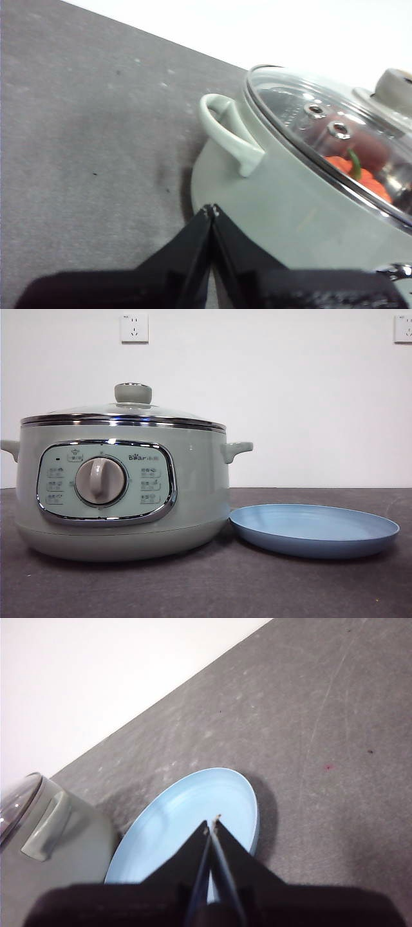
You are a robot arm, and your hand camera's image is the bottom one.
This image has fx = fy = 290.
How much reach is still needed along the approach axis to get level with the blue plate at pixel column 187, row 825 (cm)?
19 centimeters

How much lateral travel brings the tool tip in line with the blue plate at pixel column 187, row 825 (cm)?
3 centimeters left

